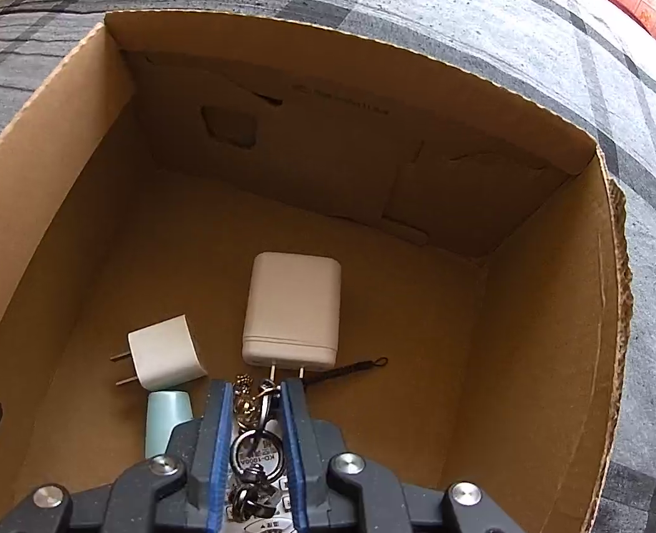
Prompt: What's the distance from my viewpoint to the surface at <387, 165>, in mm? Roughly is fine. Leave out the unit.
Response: 176

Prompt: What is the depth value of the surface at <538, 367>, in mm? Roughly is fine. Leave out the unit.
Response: 131

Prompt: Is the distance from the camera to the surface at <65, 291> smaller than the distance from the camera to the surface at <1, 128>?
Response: Yep.

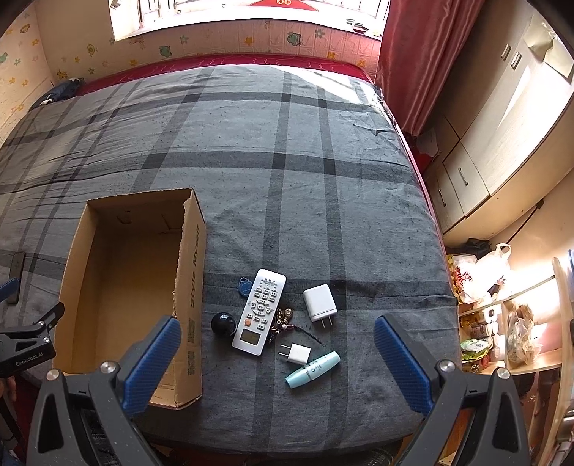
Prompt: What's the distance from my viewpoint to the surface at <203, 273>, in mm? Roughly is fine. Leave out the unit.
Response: 366

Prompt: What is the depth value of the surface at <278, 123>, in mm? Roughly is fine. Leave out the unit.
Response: 594

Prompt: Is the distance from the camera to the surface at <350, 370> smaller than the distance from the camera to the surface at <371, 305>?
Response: Yep.

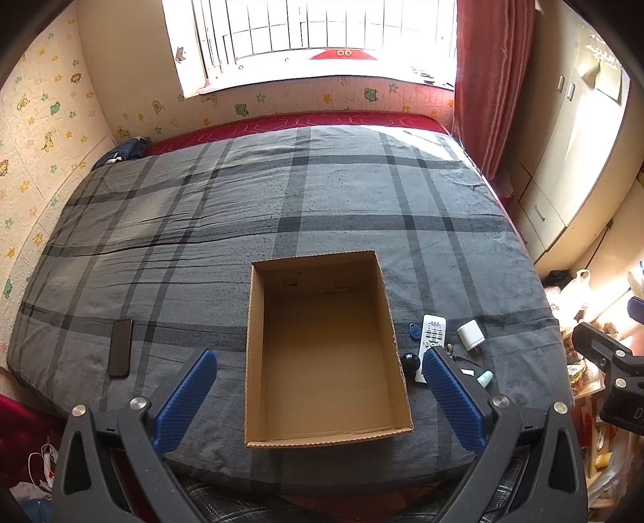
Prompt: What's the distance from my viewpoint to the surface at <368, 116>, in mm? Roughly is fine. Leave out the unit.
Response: 1055

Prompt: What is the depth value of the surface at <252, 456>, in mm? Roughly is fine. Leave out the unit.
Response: 337

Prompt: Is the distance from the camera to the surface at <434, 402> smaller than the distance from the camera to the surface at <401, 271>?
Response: Yep.

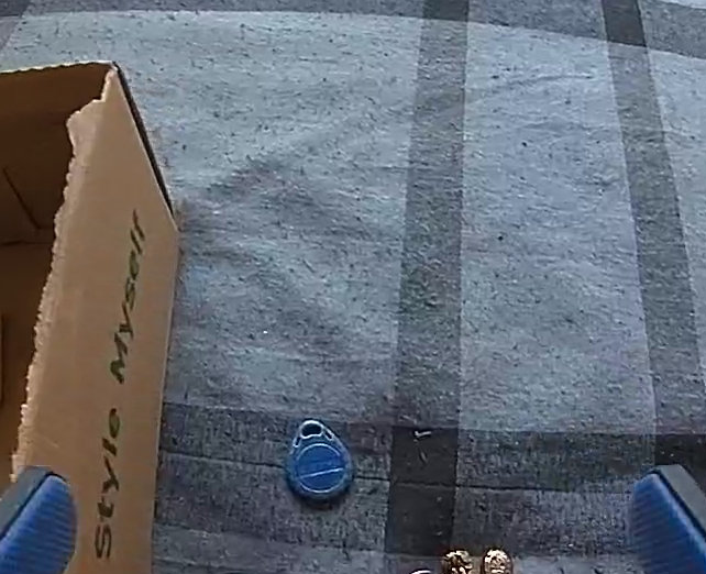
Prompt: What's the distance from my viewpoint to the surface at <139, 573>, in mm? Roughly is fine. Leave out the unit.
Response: 233

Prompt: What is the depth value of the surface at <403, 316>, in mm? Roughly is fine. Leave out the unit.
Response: 302

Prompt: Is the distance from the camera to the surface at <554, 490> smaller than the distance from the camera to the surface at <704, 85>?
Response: Yep.

